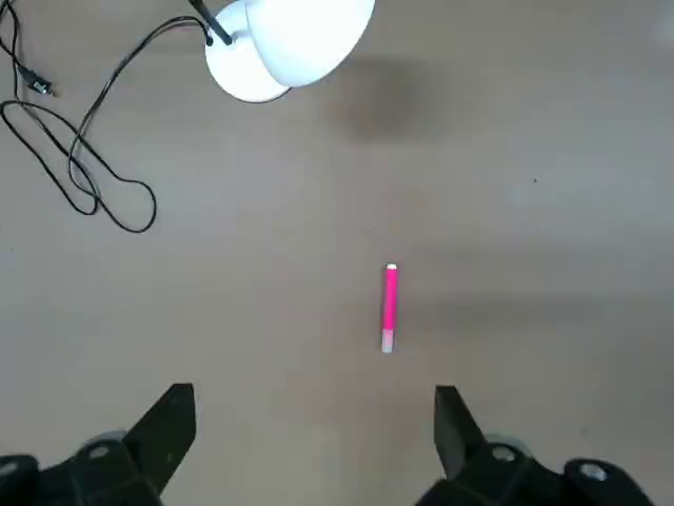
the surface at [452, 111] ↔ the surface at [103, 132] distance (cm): 50.9
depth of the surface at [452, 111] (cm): 58.6
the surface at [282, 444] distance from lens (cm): 63.9
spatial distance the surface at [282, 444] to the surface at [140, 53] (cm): 62.2
